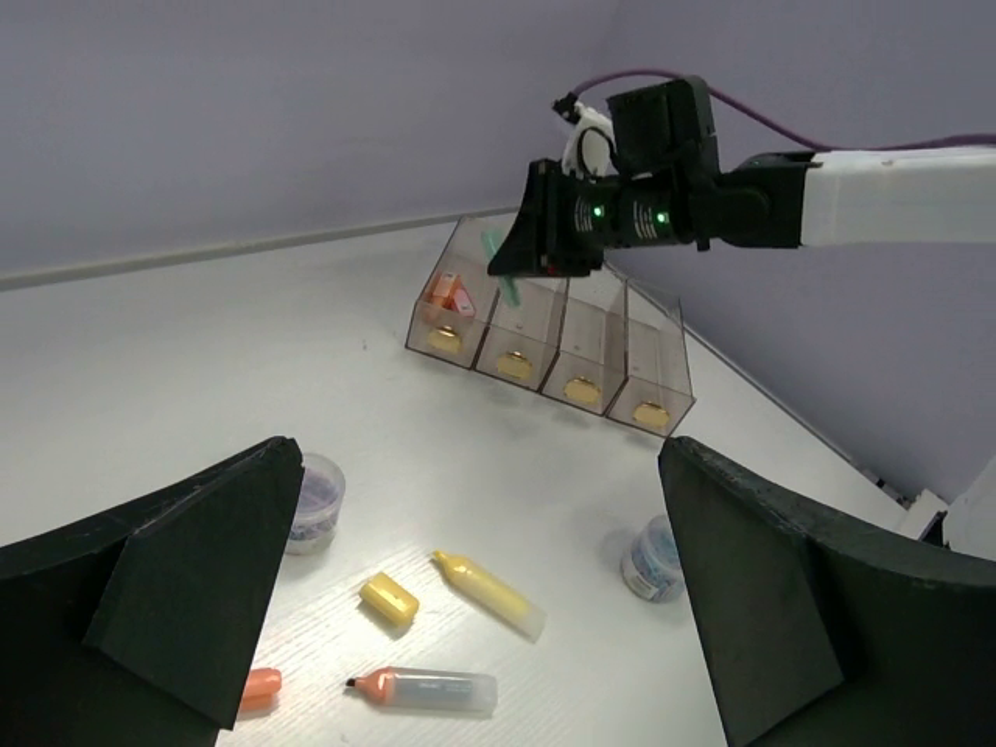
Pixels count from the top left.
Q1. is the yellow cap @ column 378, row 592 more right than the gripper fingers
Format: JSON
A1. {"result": false}

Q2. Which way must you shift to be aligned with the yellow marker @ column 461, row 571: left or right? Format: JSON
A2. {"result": "left"}

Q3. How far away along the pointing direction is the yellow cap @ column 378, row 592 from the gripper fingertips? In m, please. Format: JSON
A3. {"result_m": 0.078}

